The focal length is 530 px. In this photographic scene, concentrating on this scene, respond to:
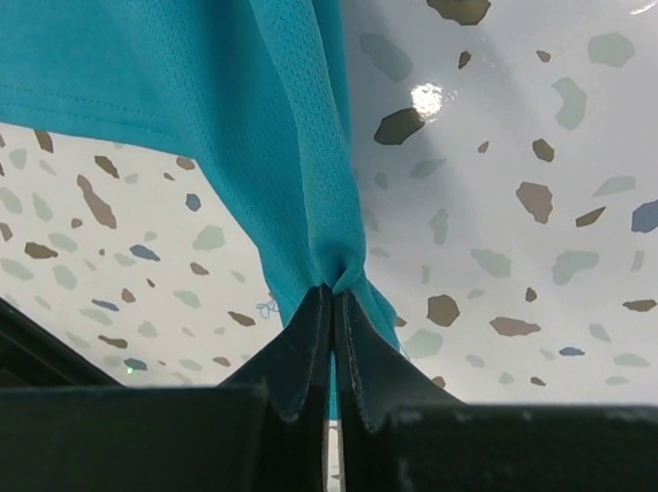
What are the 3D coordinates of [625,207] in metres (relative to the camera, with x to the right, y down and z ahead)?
(0.113, -0.015, 0.199)

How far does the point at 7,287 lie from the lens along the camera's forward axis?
317mm

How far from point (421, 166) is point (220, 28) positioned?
0.294ft

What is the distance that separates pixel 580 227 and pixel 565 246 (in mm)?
11

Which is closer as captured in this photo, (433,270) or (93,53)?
(93,53)

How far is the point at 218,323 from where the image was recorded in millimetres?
296

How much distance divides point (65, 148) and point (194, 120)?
0.078 meters

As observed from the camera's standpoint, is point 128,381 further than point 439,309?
Yes

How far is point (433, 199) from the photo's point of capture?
0.215m

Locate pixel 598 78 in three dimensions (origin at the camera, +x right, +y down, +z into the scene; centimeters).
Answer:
(8.9, -5.5, 17.1)

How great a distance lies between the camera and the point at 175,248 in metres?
0.265

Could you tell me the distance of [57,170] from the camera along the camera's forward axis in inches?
9.77

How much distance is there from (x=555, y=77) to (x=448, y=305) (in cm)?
11.6

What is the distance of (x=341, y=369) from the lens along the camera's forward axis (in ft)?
0.296

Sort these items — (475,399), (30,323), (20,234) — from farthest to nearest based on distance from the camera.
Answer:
(30,323) > (20,234) > (475,399)

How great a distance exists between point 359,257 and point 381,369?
63mm

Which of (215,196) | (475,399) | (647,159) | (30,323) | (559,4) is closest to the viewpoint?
(475,399)

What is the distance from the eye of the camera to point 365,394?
7.5 cm

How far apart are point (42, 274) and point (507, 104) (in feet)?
0.864

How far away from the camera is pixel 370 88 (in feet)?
0.623

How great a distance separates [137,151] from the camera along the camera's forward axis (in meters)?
0.231

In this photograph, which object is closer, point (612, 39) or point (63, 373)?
point (612, 39)

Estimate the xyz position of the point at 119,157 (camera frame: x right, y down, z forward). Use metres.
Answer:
(-0.093, -0.039, 0.236)
